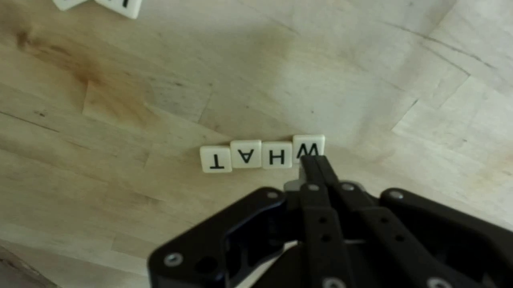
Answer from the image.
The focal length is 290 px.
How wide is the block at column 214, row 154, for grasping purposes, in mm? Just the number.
18
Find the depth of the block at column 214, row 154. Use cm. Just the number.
17.9
